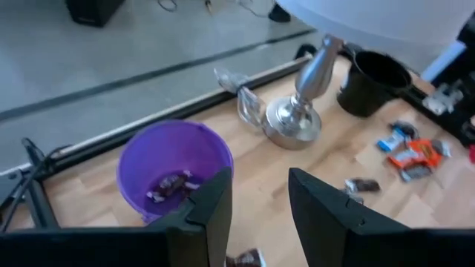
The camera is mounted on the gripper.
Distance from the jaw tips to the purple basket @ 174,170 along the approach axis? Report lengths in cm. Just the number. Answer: 27.8
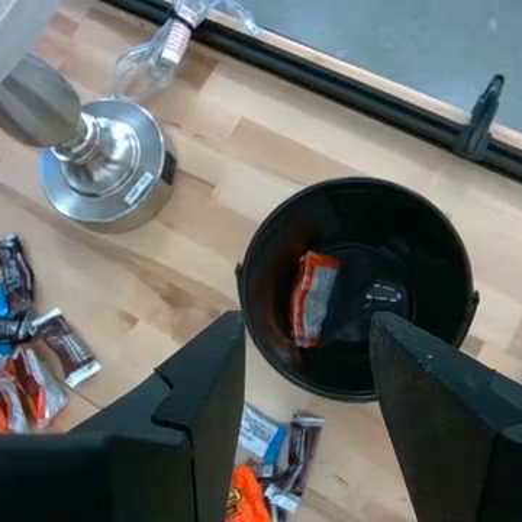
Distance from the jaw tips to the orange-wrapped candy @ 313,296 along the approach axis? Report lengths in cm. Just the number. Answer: 27.2
